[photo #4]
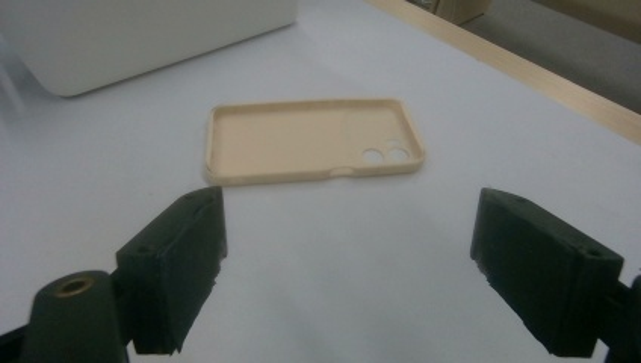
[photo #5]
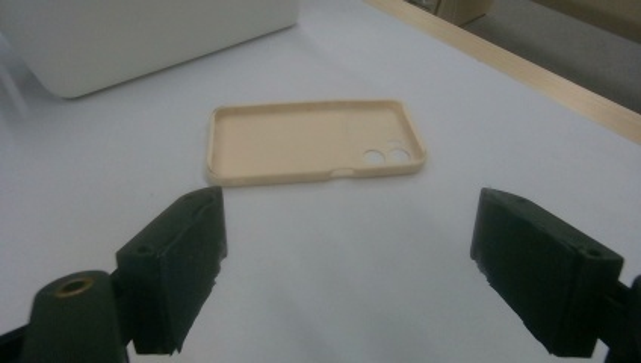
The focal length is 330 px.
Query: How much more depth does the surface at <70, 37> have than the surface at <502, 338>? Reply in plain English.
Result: The offset in depth of the surface at <70, 37> relative to the surface at <502, 338> is 67 mm.
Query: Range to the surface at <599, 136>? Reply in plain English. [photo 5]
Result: The surface at <599, 136> is at a depth of 299 mm.
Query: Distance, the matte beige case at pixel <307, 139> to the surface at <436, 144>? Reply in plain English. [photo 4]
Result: The distance separating the matte beige case at pixel <307, 139> and the surface at <436, 144> is roughly 108 mm.
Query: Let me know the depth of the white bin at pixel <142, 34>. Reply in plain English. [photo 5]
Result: The camera is separated from the white bin at pixel <142, 34> by 282 mm.
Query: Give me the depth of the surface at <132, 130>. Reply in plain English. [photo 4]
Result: Measured from the camera, the surface at <132, 130> is 264 mm away.
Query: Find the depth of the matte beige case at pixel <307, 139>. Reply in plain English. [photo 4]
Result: From where the picture was taken, the matte beige case at pixel <307, 139> is about 269 mm away.
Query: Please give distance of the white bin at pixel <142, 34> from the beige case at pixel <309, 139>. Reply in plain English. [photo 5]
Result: The real-world distance between the white bin at pixel <142, 34> and the beige case at pixel <309, 139> is approximately 172 mm.
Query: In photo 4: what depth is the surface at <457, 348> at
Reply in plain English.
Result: Along the camera's viewing axis, the surface at <457, 348> is 179 mm out.
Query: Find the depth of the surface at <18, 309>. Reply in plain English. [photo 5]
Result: The surface at <18, 309> sits 178 mm from the camera.
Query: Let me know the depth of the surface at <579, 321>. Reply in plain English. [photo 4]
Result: The surface at <579, 321> sits 65 mm from the camera.
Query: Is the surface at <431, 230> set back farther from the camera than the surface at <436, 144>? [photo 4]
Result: no
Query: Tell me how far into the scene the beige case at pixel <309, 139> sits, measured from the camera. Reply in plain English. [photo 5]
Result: The beige case at pixel <309, 139> lies at roughly 271 mm from the camera.
